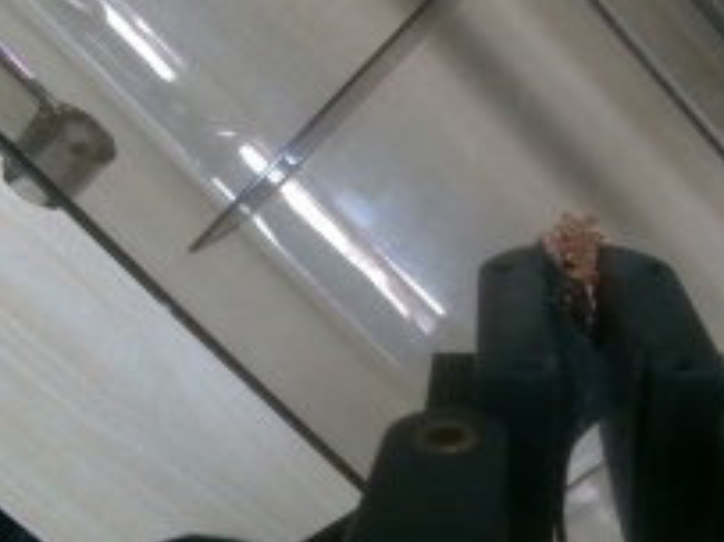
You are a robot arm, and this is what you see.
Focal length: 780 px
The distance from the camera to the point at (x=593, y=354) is 97 mm.
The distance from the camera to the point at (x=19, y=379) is 228 mm.
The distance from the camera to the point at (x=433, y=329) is 198 mm.
